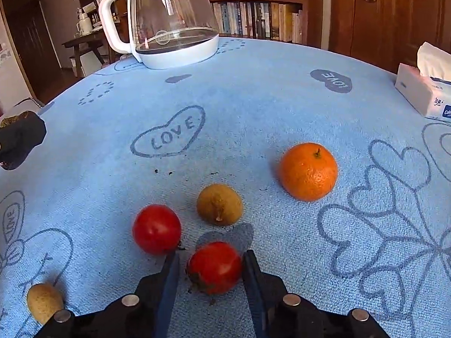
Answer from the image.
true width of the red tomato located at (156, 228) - 1.1 inches
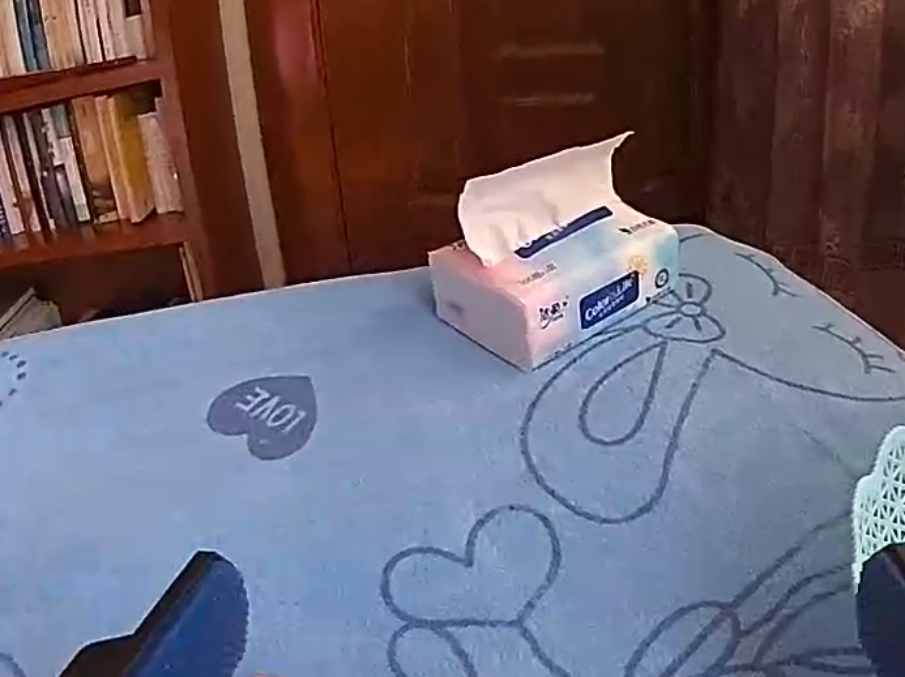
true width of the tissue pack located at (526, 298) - 5.3 inches
